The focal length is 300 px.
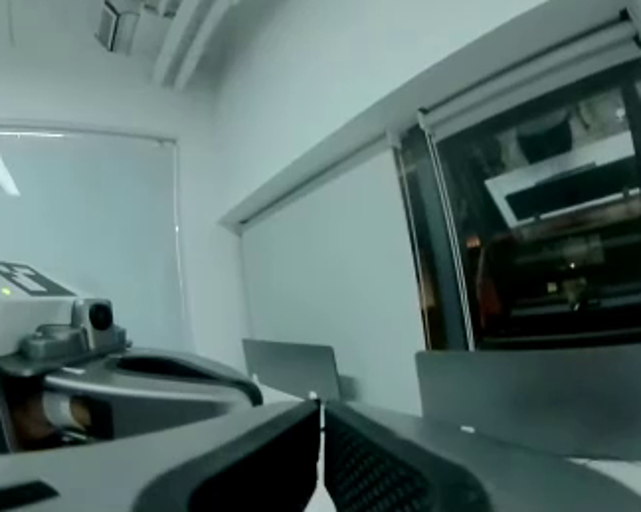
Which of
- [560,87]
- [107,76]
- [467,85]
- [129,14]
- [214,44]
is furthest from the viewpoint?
[214,44]

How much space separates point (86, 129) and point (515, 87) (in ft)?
7.125

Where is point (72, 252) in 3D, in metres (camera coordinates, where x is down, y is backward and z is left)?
(-0.019, -1.409, 1.394)

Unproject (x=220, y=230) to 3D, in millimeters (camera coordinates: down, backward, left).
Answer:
(-169, -1922, 661)

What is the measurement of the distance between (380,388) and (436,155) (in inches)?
34.83

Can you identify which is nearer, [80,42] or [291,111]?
[291,111]

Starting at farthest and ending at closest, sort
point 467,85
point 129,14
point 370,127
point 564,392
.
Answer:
point 129,14
point 370,127
point 467,85
point 564,392

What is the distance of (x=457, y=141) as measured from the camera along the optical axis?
92.2 cm

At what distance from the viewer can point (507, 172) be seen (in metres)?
0.850

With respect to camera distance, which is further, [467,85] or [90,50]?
[90,50]

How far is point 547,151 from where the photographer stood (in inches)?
29.85

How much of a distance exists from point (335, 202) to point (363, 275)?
0.343 m

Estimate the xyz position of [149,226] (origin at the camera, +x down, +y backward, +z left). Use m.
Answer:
(-0.180, -1.691, 1.049)

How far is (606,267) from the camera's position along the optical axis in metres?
0.670

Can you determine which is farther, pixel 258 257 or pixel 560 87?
pixel 258 257

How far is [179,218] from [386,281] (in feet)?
4.520

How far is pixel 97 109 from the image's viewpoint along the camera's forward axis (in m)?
1.539

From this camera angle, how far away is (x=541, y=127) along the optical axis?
0.763 metres

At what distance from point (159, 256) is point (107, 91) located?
3.797 ft

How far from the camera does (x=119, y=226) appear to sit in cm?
158.6

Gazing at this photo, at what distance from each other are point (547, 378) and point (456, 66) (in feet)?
2.726

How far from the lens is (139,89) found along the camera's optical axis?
1.703 meters

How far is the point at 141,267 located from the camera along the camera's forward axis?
1.633 meters
